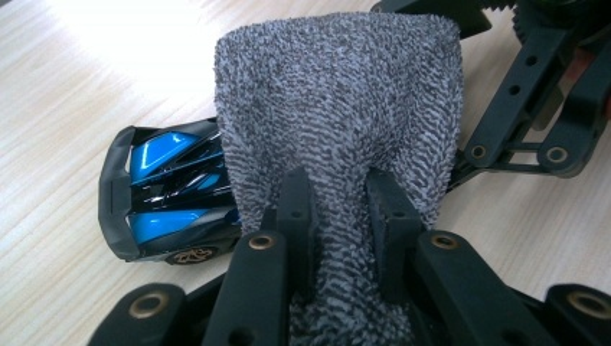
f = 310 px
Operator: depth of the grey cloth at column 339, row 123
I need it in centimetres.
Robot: 9.3
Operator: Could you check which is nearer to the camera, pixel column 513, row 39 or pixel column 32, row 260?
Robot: pixel column 32, row 260
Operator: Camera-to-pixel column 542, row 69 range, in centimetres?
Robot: 10.3
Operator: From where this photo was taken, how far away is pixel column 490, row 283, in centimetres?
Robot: 5.6
